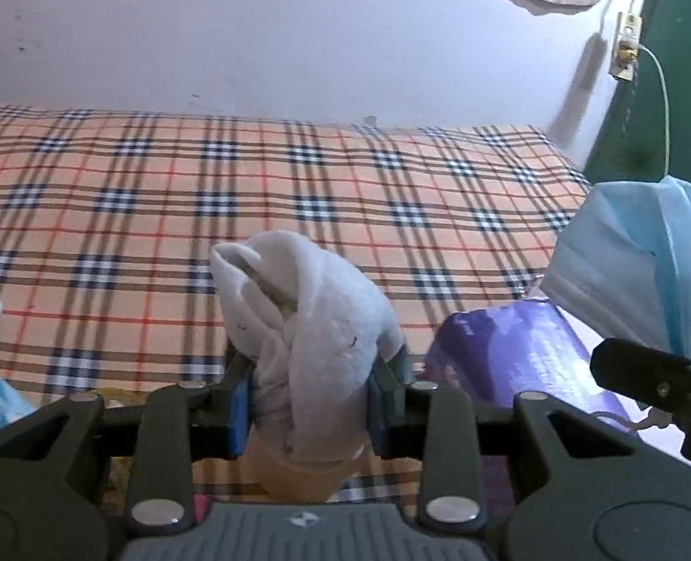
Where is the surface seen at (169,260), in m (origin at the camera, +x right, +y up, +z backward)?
(-0.146, 0.016, -0.400)

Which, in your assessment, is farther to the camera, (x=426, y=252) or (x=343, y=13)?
(x=343, y=13)

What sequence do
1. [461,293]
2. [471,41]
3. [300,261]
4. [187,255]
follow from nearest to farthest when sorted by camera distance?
[300,261] < [187,255] < [461,293] < [471,41]

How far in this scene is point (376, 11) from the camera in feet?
2.995

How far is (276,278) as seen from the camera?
0.441ft

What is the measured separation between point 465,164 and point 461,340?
364 millimetres

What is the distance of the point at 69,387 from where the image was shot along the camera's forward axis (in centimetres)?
29.8

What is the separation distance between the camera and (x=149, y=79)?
938 mm

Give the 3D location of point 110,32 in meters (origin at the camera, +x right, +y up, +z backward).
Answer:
(-0.475, 0.503, -0.848)

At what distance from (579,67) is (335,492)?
1.150 meters

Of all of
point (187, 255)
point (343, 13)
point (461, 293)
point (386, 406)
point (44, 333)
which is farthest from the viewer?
point (343, 13)

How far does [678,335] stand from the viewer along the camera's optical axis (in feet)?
0.470

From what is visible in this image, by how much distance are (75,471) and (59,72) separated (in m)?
1.097

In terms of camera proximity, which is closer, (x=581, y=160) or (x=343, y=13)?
(x=343, y=13)

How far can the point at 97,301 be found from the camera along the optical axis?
352 millimetres

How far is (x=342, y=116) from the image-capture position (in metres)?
1.070

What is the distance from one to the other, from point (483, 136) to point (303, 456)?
0.667 meters

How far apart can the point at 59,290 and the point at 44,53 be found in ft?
2.640

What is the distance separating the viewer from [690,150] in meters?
0.851

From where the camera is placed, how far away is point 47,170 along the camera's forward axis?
443mm

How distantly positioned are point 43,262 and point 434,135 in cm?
51.2

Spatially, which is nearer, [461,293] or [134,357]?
[134,357]

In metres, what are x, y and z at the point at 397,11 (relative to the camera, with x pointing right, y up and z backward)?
(0.115, 0.546, -0.917)
